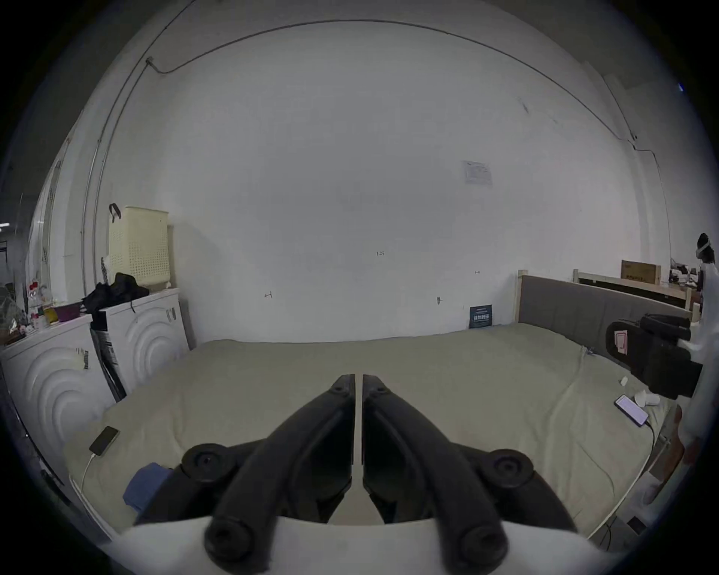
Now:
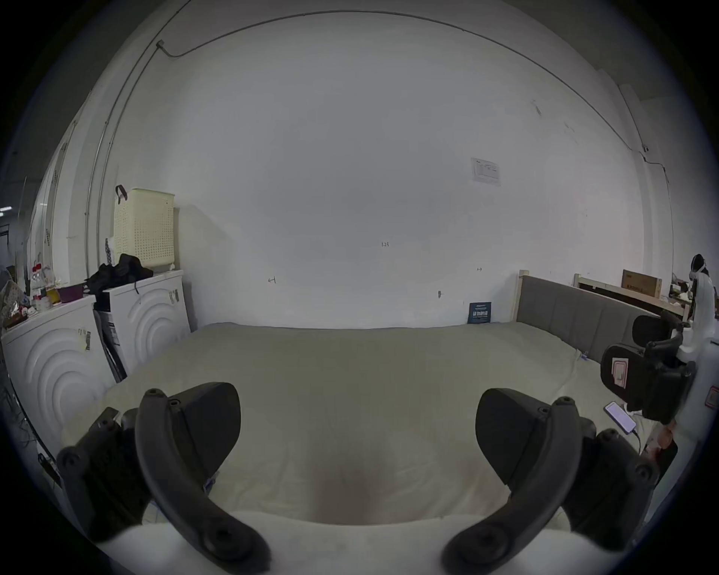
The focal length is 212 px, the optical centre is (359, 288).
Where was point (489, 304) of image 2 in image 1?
[489, 307]
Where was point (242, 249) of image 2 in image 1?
[237, 265]
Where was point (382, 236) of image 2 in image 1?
[377, 245]
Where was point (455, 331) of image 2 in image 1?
[458, 337]
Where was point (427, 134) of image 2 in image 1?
[416, 139]
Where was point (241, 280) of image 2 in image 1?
[237, 296]
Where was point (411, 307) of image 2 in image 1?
[411, 315]
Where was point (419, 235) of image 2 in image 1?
[414, 242]
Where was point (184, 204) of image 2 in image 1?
[178, 222]
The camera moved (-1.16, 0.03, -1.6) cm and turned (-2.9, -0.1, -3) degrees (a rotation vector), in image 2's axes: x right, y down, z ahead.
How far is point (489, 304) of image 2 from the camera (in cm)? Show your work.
Same point in image 1: (489, 307)
Lens distortion: too large to triangulate
Estimated depth ≈ 125.6 cm
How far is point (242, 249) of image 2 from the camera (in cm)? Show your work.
Same point in image 1: (237, 265)
Lens distortion: too large to triangulate
Estimated depth ≈ 112.7 cm
